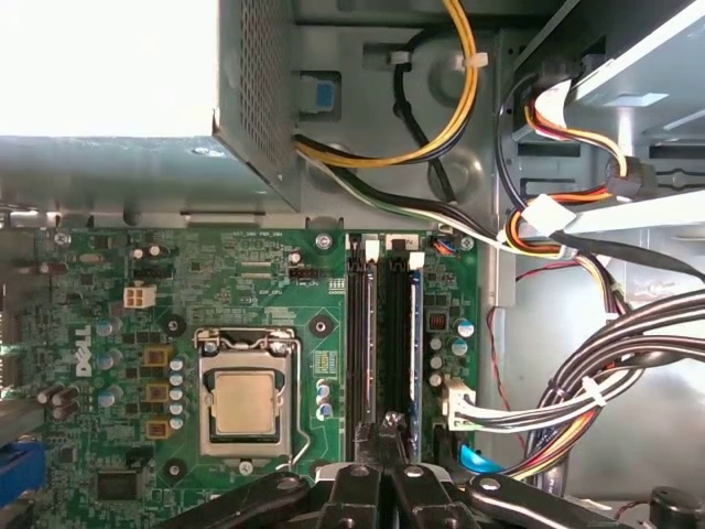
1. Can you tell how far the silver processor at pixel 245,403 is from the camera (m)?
0.221 m.
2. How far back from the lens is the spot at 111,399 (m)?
0.217 m.
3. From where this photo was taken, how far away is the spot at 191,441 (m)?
0.227 m.
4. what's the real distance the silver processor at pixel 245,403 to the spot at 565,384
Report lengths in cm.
15.1 cm.
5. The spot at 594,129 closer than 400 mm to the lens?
Yes.
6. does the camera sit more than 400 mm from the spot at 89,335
No.
